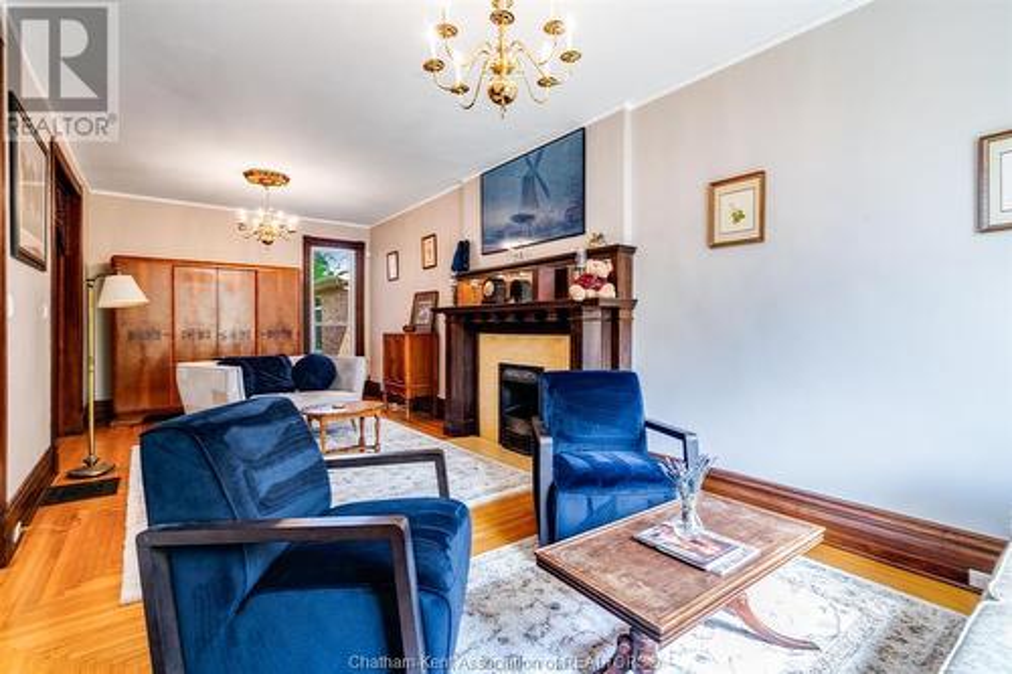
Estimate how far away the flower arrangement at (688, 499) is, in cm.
157.3
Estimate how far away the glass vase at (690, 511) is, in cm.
157.9
